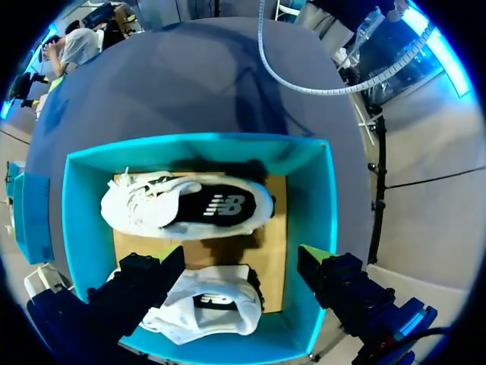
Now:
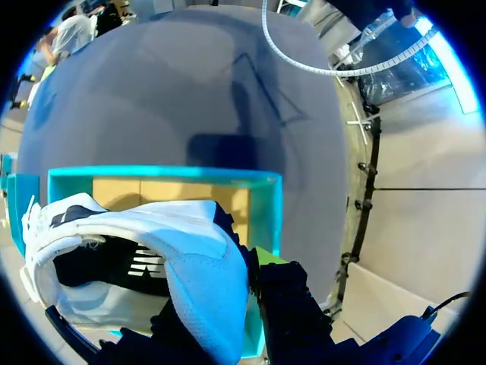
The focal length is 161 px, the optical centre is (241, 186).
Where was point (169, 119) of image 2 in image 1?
[199, 114]
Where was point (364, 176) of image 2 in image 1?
[375, 176]
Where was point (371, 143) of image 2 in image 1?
[378, 143]
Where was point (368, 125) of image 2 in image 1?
[373, 126]
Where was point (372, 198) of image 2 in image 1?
[384, 198]
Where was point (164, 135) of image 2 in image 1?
[195, 129]
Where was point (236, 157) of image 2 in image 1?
hidden
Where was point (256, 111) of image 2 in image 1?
[282, 107]
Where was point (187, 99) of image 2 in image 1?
[215, 96]
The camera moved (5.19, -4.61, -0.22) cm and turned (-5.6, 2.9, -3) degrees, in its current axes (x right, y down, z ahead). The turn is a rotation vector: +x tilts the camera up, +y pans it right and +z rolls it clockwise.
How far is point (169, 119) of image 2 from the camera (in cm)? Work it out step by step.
Match in image 1: (199, 114)
Lens distortion: too large to triangulate
Depth by eye ≈ 27.8 cm
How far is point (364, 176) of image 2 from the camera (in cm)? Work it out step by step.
Match in image 1: (375, 176)
Lens distortion: too large to triangulate
Depth by eye ≈ 122.5 cm
